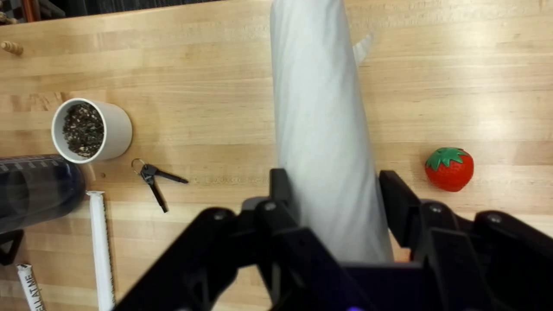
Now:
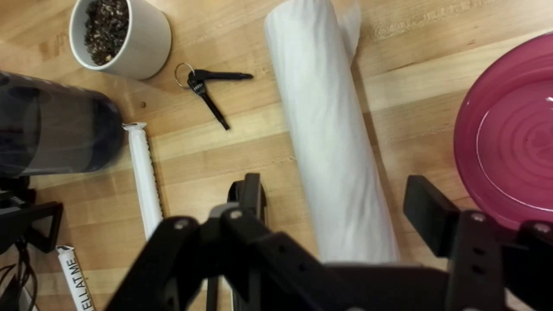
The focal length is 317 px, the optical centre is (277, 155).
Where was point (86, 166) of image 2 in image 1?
[52, 218]
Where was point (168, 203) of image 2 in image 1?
[115, 249]
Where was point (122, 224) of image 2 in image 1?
[75, 256]
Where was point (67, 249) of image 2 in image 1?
[26, 266]
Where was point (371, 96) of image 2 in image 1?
hidden
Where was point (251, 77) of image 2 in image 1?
[187, 182]
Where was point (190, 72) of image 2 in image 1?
[143, 165]
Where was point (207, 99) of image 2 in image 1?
[154, 188]
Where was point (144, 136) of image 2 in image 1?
[101, 200]
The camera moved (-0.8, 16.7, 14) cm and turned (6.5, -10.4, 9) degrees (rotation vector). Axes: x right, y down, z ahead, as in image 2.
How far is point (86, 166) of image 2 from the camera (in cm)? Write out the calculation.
Same point in image 1: (52, 218)
Lens distortion: small
Without the rotation = (52, 218) rotated by (-6.5, 10.4, -9) degrees = (137, 276)
Shift in y = 276 − 166 = 110 px
Pixels from centre = 276 − 155 = 121 px
Depth = (focal length × move down − pixels from centre × move ahead) ÷ shift = (317 × 16.7 − 121 × 14) ÷ 110 = (5293.9 − 1694) ÷ 110 = 3599.9 ÷ 110 = 32.7 cm
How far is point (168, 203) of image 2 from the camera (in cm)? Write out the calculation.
Same point in image 1: (115, 249)
Lens distortion: small
Without the rotation = (115, 249) rotated by (-6.5, 10.4, -9) degrees = (195, 301)
Shift in y = 301 − 203 = 98 px
Pixels from centre = 301 − 155 = 146 px
Depth = (focal length × move down − pixels from centre × move ahead) ÷ shift = (317 × 16.7 − 146 × 14) ÷ 98 = (5293.9 − 2044) ÷ 98 = 3249.9 ÷ 98 = 33.2 cm
